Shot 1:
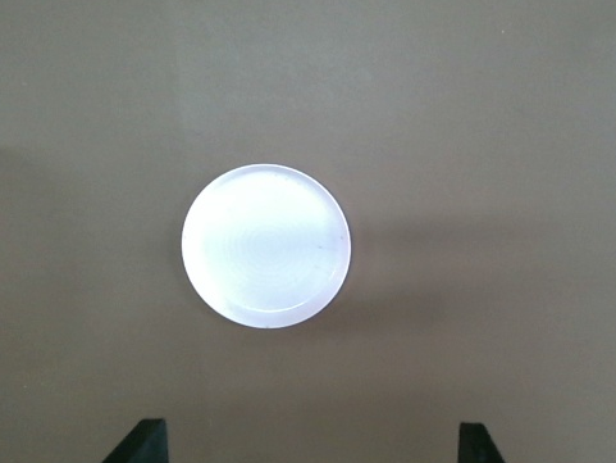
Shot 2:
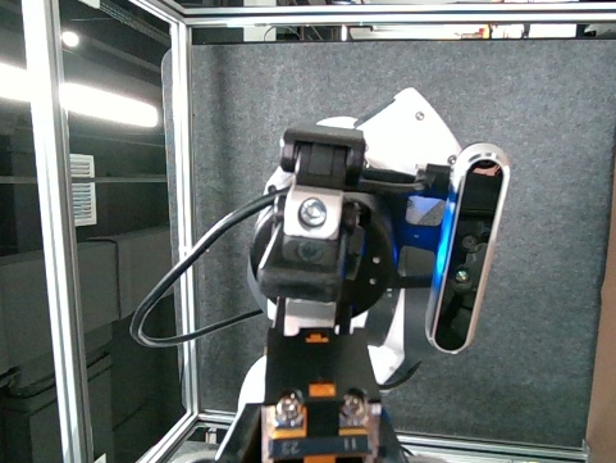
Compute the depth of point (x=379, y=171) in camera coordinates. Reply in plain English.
The distance from the camera to point (x=379, y=171) is 228 mm.

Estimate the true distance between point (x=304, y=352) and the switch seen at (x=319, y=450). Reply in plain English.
In the real scene, point (x=304, y=352) and the switch seen at (x=319, y=450) are separated by 40 mm, point to point.

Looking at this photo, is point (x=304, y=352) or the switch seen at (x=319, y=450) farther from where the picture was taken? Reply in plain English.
Of point (x=304, y=352) and the switch seen at (x=319, y=450), the camera is farther from point (x=304, y=352).

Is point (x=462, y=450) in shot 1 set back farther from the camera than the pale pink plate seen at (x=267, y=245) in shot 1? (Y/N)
N

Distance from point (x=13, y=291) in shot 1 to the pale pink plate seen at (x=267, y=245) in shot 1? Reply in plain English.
The estimated distance from point (x=13, y=291) in shot 1 to the pale pink plate seen at (x=267, y=245) in shot 1 is 294 mm.

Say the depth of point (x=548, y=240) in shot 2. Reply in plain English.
Seen from the camera, point (x=548, y=240) in shot 2 lies at a depth of 1304 mm.

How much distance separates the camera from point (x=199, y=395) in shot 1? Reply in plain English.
Point (x=199, y=395) in shot 1 sits 604 mm from the camera.

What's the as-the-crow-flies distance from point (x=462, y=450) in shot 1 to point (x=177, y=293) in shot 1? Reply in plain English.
Taking depth into account, point (x=462, y=450) in shot 1 and point (x=177, y=293) in shot 1 are 487 mm apart.

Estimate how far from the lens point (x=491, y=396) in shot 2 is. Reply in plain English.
The z-distance from the camera to point (x=491, y=396) in shot 2 is 1386 mm.

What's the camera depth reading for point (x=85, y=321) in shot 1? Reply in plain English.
The camera is separated from point (x=85, y=321) in shot 1 by 593 mm.

